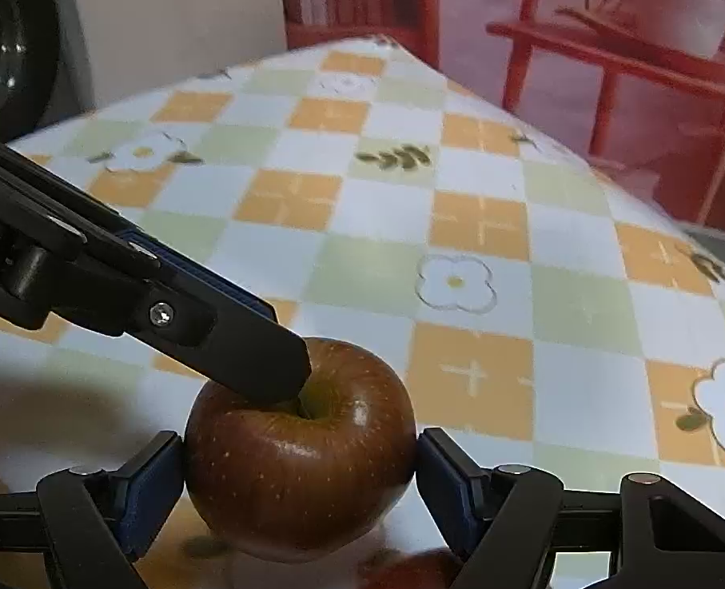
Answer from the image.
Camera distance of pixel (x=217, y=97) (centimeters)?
44.5

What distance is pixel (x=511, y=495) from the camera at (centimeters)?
9.1

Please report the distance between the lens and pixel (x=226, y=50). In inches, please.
42.4

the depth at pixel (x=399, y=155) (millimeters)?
372

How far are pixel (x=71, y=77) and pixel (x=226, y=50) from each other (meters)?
0.396

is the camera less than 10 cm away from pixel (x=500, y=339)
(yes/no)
No

